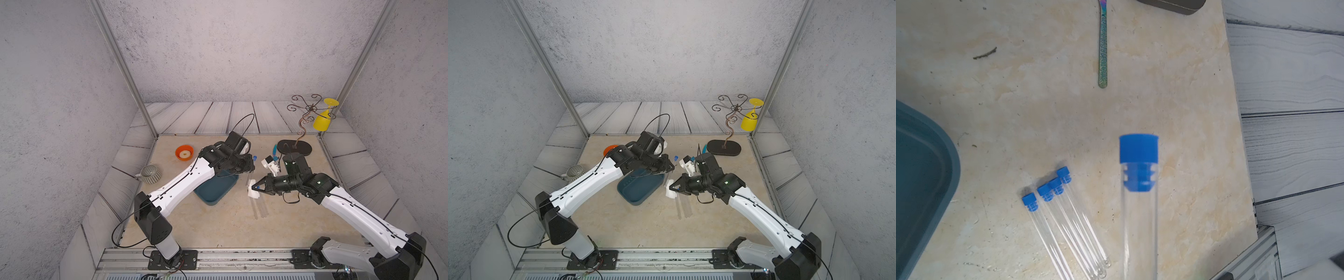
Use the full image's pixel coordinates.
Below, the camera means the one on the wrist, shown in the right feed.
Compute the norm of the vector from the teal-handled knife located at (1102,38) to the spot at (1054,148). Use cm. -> approx. 18.2 cm
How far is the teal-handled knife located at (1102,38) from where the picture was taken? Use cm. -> approx. 38.9 cm
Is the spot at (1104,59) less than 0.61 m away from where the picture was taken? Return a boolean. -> true
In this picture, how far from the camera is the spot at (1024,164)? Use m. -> approx. 0.306 m
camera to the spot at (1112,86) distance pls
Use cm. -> approx. 39.0 cm
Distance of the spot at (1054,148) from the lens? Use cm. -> approx. 32.9 cm
